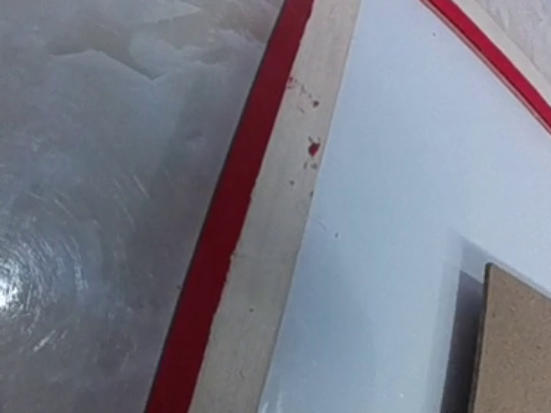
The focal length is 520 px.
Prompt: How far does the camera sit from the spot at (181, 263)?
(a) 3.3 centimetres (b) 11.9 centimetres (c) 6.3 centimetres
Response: (b)

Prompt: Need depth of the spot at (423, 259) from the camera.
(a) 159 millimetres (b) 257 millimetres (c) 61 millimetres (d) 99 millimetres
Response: (a)

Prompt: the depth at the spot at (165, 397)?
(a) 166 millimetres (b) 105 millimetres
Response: (b)

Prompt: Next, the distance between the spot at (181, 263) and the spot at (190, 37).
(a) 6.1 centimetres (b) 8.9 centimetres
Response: (a)

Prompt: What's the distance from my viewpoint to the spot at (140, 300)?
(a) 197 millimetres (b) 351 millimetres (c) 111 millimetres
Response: (c)

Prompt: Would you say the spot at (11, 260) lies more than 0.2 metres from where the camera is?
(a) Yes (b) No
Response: (b)

